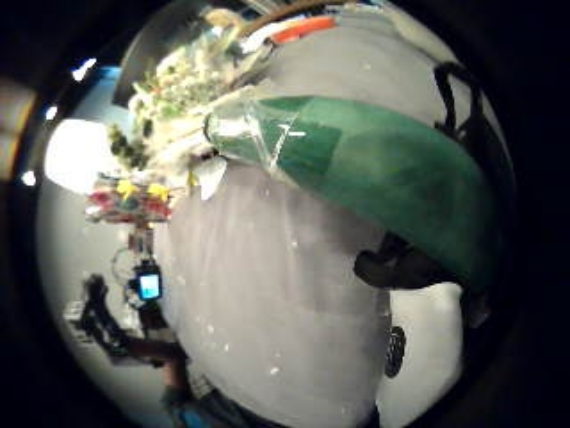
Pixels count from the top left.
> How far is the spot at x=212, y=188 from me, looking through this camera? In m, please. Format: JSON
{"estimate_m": 0.227}
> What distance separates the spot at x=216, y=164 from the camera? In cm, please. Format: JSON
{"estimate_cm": 21.7}
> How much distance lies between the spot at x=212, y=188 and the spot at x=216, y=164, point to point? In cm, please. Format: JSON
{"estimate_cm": 4.1}
